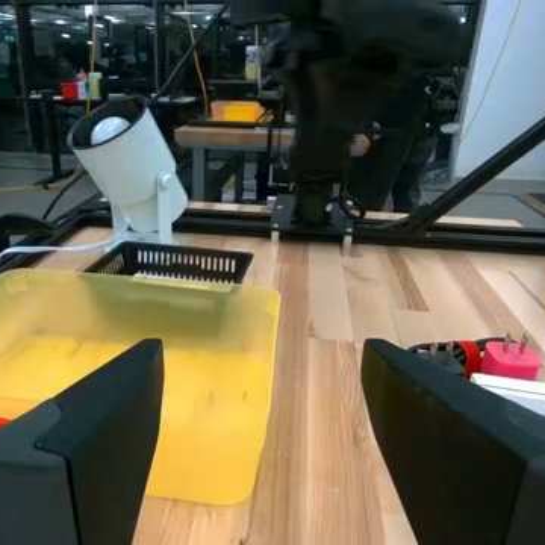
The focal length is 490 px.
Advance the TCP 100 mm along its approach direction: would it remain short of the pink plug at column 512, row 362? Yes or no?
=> yes
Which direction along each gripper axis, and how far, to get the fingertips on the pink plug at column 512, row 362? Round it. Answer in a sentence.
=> Go 21 cm to the right, 14 cm down and 24 cm forward.
